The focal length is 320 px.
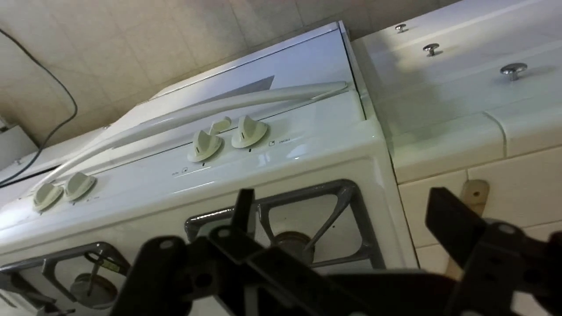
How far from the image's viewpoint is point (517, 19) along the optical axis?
23.07 inches

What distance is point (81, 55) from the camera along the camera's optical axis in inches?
52.17

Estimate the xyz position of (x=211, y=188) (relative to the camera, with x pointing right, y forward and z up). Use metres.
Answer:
(-0.095, 0.429, -0.037)

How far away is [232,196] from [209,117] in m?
0.191

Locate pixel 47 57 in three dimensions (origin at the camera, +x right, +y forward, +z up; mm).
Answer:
(-983, 1342, 428)

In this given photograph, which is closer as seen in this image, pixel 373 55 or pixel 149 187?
pixel 149 187

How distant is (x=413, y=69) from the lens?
22.58 inches

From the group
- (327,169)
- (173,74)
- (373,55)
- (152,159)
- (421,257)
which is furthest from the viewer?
(173,74)

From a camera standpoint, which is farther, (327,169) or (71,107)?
(71,107)

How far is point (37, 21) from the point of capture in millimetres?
1264

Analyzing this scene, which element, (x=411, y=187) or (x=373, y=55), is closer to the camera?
(x=411, y=187)

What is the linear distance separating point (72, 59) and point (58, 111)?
0.285 metres

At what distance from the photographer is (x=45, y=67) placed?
1.367m

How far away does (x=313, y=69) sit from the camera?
647mm

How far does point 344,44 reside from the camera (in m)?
0.725

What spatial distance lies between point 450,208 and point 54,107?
175.1cm

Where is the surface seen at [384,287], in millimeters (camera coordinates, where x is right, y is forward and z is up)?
(28, 91, -36)

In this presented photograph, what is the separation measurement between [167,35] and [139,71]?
0.685 feet

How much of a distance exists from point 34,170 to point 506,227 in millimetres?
1354

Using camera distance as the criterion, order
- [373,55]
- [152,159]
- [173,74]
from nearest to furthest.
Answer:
[152,159]
[373,55]
[173,74]

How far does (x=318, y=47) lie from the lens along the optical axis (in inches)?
31.33

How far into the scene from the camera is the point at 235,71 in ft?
3.018

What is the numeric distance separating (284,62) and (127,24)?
2.633ft
